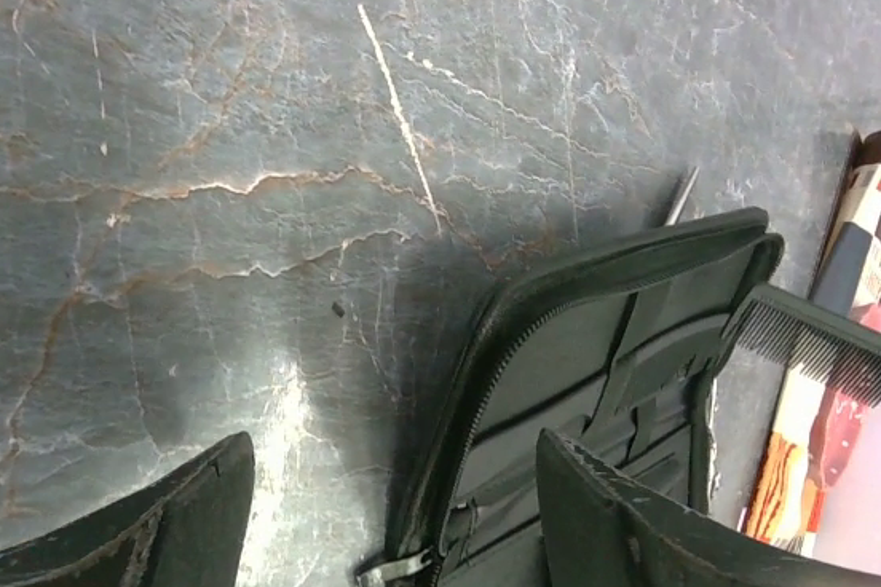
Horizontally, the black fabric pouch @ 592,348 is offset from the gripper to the right.
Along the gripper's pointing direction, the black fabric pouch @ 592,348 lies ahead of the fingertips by 0.070 meters.
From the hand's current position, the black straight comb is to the right.
